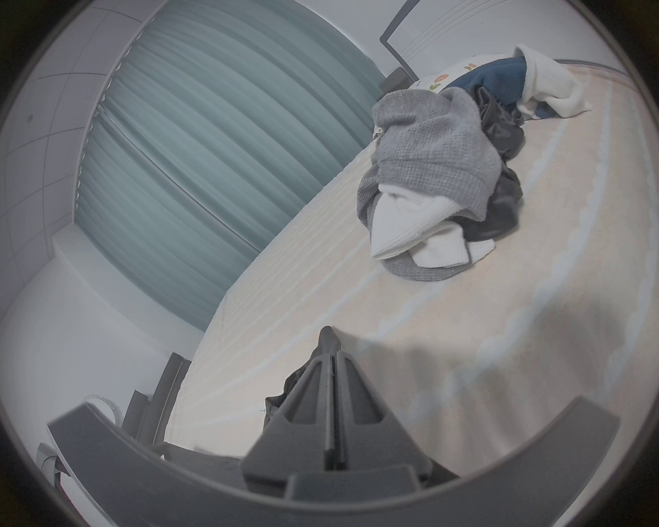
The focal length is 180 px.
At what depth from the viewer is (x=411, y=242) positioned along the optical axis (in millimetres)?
145

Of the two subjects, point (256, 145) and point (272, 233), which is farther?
point (272, 233)

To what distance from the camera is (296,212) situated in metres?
1.39

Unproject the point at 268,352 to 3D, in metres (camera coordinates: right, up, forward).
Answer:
(-0.111, -0.163, 0.297)

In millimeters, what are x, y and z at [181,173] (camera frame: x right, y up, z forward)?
(-1201, 732, 1091)

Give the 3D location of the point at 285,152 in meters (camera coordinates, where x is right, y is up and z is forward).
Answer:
(-0.321, 0.824, 1.169)

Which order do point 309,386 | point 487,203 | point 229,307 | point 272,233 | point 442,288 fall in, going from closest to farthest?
point 309,386, point 487,203, point 442,288, point 229,307, point 272,233

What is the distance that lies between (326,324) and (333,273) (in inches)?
3.93

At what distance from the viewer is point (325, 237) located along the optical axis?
45.1cm

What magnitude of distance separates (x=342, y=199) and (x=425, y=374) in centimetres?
54.0

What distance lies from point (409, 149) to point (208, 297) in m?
2.18

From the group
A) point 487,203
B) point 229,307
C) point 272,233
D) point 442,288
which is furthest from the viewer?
point 272,233

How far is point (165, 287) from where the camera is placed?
1581mm

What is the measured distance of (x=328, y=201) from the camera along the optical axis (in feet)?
2.26

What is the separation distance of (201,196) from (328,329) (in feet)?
5.20

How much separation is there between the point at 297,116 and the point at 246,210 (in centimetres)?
82.3

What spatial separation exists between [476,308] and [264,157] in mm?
1469

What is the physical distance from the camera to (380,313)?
182 millimetres

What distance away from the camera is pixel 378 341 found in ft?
0.53

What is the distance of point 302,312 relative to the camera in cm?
30.2

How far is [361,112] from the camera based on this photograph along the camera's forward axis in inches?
42.64

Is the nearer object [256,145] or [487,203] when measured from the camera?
[487,203]
